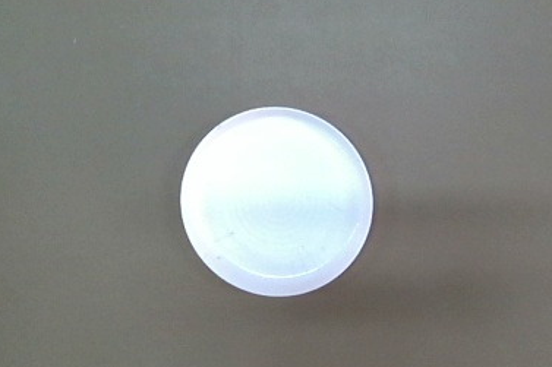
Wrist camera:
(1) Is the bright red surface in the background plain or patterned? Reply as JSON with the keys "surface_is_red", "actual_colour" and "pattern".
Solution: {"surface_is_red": false, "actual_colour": "grey-brown", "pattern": "plain"}
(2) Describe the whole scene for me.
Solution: A single pale, round, shallow dish or lid sits near the middle of a plain grey-brown surface. It is brightly lit and looks white with a faint bluish-lavender tint. Nothing else is clearly visible around it.
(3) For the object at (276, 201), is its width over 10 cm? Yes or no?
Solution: yes
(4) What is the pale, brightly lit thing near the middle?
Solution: It looks like a round plate or lid with a thin rim.
